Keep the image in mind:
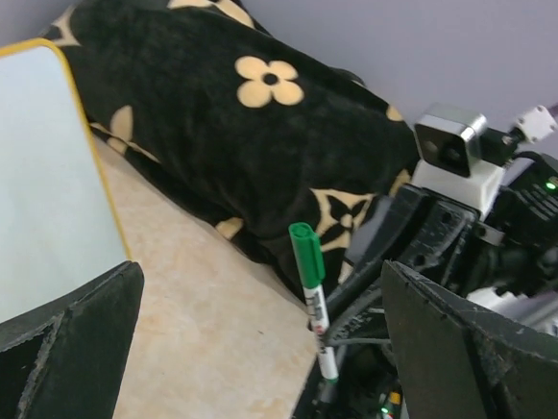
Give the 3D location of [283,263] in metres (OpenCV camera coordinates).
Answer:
(0.007, 0.086, 0.653)

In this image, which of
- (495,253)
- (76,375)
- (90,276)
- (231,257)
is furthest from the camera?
(231,257)

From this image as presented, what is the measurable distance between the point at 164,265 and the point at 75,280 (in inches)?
7.30

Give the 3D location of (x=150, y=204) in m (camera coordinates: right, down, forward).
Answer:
(-0.202, -0.008, 0.642)

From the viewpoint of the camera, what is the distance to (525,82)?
26.09 inches

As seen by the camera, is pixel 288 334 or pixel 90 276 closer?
pixel 90 276

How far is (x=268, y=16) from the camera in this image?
0.76 metres

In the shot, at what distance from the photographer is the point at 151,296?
0.52 meters

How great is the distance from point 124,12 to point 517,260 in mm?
601

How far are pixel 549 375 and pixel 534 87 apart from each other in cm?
72.6

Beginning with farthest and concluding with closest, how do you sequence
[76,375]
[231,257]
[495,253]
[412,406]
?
[231,257] > [495,253] > [412,406] > [76,375]

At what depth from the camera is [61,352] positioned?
0.09 meters

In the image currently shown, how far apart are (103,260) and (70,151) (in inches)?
4.83

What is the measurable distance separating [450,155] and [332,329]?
13.8cm

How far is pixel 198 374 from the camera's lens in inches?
18.94

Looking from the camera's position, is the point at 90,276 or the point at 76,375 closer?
the point at 76,375

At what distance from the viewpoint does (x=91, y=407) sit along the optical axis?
0.10 meters

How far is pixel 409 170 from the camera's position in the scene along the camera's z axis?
751 millimetres

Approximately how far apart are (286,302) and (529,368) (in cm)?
59.4

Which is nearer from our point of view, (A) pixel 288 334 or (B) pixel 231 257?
(A) pixel 288 334

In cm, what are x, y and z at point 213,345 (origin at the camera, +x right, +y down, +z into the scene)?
(-8.4, 17.4, 52.2)

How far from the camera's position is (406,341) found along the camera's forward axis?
123mm

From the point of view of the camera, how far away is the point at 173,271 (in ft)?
1.88
